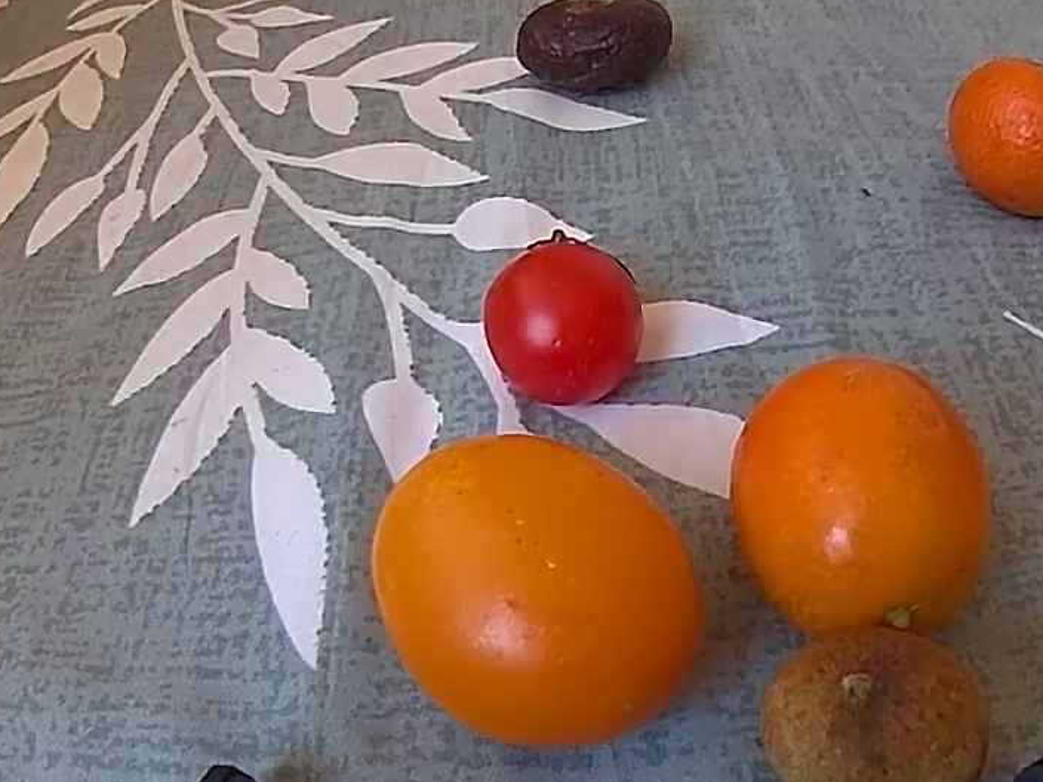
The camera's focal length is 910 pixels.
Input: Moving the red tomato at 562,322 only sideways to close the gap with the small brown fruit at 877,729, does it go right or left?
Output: right
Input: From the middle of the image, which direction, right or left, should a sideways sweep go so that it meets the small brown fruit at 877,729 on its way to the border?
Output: right
